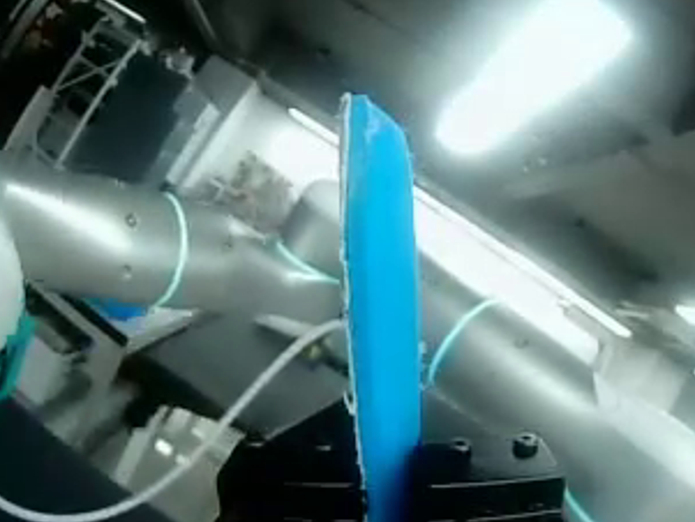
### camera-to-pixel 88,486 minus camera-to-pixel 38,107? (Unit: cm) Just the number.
-317

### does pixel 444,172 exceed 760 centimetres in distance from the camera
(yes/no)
No.

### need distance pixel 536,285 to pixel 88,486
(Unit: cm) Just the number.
562

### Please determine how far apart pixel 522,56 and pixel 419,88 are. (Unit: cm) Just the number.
230

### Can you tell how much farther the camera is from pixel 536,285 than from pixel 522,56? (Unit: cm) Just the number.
333

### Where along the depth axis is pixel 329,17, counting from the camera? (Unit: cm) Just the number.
424

